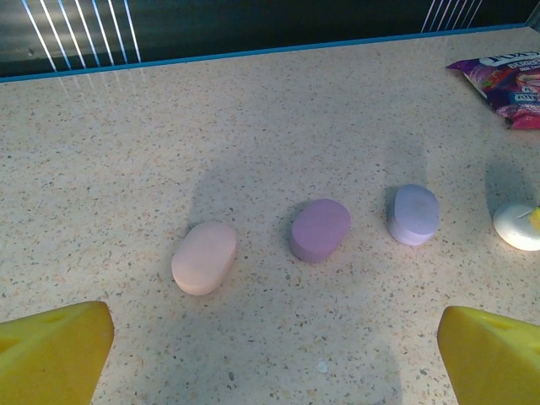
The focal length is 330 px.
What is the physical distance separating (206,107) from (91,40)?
0.625 ft

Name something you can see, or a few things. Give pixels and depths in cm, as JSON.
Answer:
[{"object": "packet", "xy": [506, 84], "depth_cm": 43.1}]

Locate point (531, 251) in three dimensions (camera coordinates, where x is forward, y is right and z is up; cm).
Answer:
(30.1, 24.2, -4.5)

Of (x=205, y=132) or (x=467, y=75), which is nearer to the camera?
(x=205, y=132)

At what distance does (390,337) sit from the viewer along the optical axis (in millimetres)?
247

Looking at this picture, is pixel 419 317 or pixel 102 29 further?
pixel 102 29

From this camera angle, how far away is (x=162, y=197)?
1.026 ft

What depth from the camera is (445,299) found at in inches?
10.60

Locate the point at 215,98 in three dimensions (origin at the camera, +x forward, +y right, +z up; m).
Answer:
(0.415, -0.069, 0.131)

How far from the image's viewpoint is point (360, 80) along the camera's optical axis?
1.533 feet

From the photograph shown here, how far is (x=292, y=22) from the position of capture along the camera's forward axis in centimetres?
51.3

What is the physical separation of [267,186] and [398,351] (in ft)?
0.601

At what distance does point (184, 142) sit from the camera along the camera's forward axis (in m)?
0.361

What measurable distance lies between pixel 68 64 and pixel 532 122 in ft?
2.013

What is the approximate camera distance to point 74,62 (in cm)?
44.6

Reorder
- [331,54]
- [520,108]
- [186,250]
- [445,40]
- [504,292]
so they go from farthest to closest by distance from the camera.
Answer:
1. [445,40]
2. [331,54]
3. [520,108]
4. [504,292]
5. [186,250]

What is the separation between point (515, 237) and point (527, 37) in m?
0.522

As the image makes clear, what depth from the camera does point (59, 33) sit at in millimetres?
414
